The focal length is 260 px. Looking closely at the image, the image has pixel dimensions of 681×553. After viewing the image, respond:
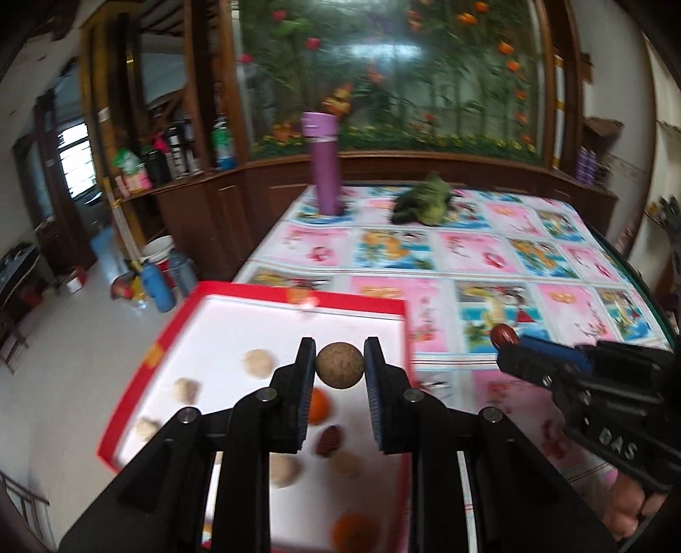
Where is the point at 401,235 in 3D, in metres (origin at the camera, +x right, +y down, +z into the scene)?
(0.110, -0.079, 0.440)

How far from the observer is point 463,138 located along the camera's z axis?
3.603ft

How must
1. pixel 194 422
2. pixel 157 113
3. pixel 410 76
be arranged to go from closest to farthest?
pixel 194 422
pixel 410 76
pixel 157 113

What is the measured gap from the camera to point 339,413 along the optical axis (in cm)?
19.8

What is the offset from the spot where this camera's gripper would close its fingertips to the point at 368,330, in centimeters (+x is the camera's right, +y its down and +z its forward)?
(3.3, 1.9, 14.2)

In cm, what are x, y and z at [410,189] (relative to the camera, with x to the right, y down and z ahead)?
(12.2, -15.3, 40.8)

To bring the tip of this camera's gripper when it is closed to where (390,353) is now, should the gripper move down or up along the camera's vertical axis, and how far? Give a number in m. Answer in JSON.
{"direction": "down", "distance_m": 0.037}

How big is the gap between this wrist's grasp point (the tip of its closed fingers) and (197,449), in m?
0.087

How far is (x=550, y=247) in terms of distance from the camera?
38.4 centimetres

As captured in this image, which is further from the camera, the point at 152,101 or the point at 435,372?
the point at 152,101

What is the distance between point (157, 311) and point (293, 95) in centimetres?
152.5

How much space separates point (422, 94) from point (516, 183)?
67.6 cm

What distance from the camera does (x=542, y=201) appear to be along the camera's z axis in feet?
1.666

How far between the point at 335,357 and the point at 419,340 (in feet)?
0.583

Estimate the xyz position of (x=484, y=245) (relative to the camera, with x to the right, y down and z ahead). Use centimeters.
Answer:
(25.2, -6.1, 39.8)

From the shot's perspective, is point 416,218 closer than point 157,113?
Yes

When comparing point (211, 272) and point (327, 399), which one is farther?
point (211, 272)

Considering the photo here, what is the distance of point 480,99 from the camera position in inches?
38.13

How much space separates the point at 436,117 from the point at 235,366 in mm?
1377

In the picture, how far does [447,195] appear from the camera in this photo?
1.472ft

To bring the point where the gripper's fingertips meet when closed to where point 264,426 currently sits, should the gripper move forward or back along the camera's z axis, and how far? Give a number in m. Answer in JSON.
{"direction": "back", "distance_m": 0.063}

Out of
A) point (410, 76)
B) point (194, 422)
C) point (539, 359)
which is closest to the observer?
point (194, 422)

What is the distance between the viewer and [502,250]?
0.382 m

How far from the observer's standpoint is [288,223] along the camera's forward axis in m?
0.488

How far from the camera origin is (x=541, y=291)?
0.292 m

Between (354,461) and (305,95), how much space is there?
1406 mm

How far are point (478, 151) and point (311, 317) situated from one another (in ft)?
4.328
